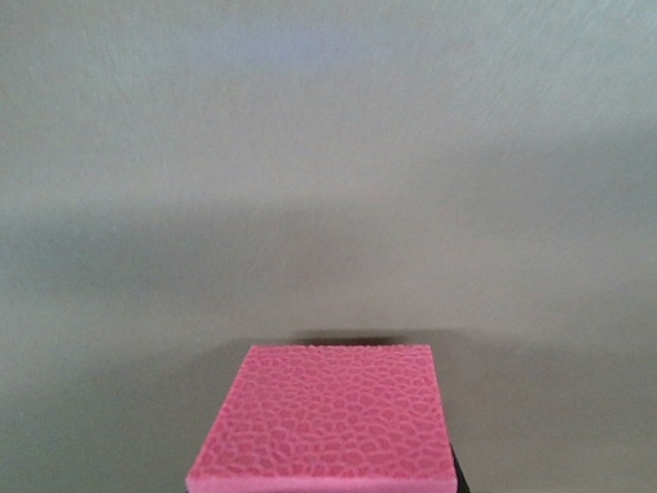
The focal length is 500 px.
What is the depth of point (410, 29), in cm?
15.2
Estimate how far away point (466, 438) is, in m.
0.20
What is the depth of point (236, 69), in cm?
15.6
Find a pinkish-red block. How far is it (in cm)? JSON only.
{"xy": [321, 478], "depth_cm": 10.7}
